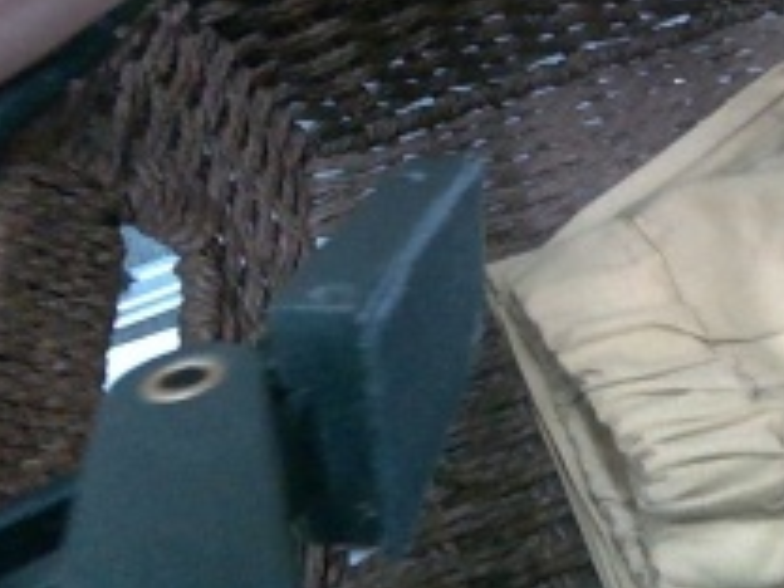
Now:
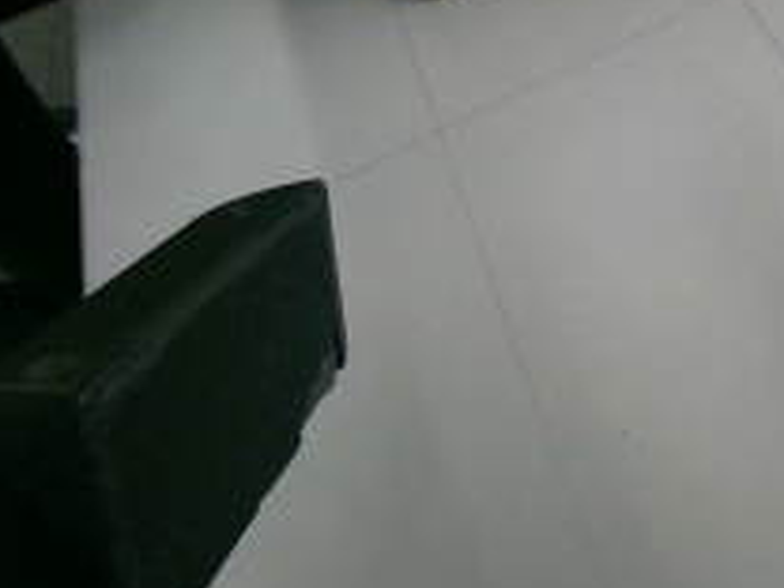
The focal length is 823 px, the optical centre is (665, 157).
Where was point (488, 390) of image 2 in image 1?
out of view
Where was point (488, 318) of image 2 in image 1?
out of view
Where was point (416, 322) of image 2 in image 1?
out of view
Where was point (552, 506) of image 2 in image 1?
out of view
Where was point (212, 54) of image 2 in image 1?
out of view
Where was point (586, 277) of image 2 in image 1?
out of view
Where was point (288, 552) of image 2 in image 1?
out of view
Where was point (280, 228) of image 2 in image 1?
on the gripper
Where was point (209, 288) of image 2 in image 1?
on the gripper
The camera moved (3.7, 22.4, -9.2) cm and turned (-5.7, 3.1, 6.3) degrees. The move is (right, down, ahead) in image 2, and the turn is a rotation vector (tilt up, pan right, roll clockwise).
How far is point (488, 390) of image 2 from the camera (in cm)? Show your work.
Same point in image 1: out of view, so can't triangulate
Depth by eye ≈ 18.8 cm
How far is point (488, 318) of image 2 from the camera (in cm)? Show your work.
Same point in image 1: out of view, so can't triangulate
Depth by eye ≈ 19.7 cm
